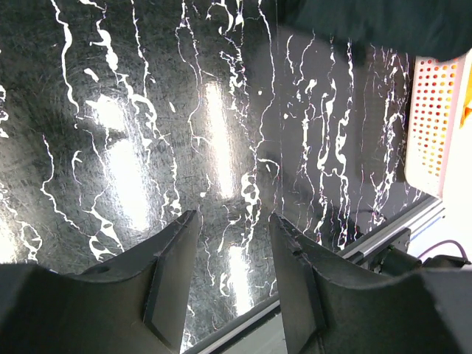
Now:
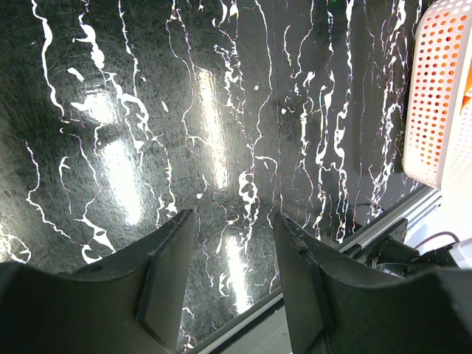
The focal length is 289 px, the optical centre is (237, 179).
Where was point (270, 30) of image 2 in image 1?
[273, 39]
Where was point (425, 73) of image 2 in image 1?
[426, 84]
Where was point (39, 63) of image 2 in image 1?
[59, 64]
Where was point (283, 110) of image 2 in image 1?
[285, 116]
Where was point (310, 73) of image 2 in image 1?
[312, 81]
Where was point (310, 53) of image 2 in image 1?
[312, 62]
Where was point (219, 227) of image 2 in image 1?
[221, 226]
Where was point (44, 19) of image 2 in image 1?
[65, 24]
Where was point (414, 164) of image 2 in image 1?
[416, 172]
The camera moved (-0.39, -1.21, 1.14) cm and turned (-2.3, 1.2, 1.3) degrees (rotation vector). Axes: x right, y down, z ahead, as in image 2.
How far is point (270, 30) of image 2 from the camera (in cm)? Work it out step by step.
In image 1: (273, 39)
Lens distortion: small
Corrected for the turn = (273, 39) rotated by (2.3, -1.2, -1.3) degrees = (264, 24)
Shift in x = 264 − 270 = -6 px, too small to triangulate
Estimated depth ≈ 28.7 cm
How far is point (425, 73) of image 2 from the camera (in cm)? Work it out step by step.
In image 1: (426, 84)
Lens distortion: small
Corrected for the turn = (426, 84) rotated by (2.3, -1.2, -1.3) degrees = (418, 68)
Shift in x = 418 − 425 = -7 px, too small to triangulate
Estimated depth ≈ 45.0 cm
